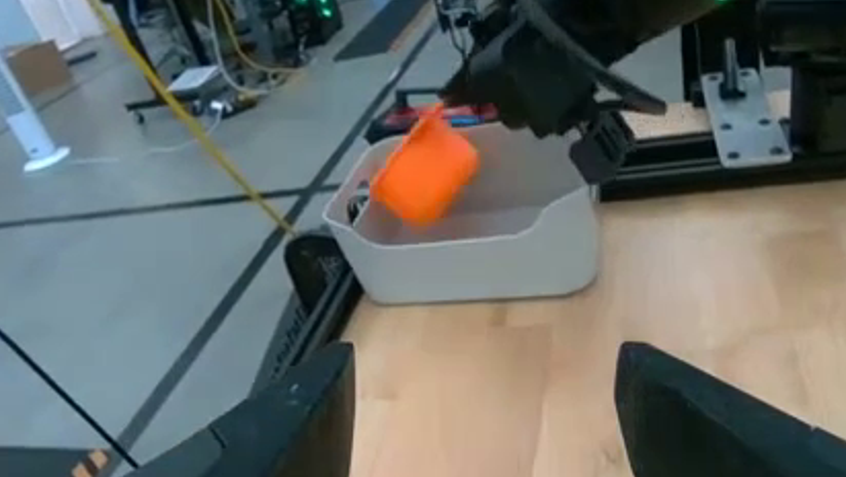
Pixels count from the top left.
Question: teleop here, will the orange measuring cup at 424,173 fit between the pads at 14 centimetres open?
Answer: yes

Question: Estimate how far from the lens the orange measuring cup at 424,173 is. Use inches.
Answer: 19.5 inches

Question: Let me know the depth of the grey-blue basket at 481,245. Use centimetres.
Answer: 45.3 centimetres

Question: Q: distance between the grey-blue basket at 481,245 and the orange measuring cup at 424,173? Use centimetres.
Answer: 7.9 centimetres

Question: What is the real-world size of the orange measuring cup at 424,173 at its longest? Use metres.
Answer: 0.084 metres

